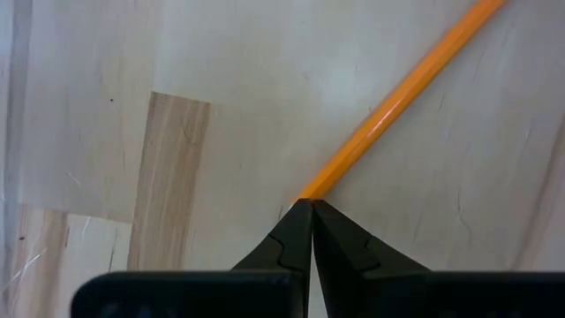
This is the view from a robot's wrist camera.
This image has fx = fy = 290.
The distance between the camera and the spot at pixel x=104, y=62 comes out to 90 mm.
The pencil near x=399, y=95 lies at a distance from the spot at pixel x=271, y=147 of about 46 mm.
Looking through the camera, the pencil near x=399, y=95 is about 95 mm away.
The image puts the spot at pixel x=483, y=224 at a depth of 107 mm.
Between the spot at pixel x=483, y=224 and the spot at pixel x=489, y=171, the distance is 21 mm.
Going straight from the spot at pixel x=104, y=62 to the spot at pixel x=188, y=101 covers 28 mm.
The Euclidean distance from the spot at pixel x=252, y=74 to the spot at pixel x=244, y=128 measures 18 mm.
